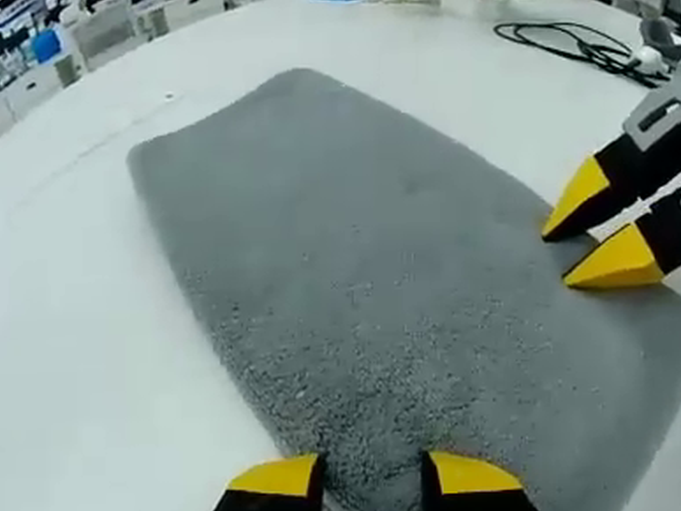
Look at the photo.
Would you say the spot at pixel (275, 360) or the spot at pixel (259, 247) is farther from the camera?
The spot at pixel (259, 247)
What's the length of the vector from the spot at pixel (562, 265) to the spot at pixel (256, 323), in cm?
14.9cm
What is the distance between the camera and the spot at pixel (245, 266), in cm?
18.3cm
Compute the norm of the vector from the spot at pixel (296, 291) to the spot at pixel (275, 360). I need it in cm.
3.4cm
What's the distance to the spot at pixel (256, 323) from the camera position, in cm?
16.1cm
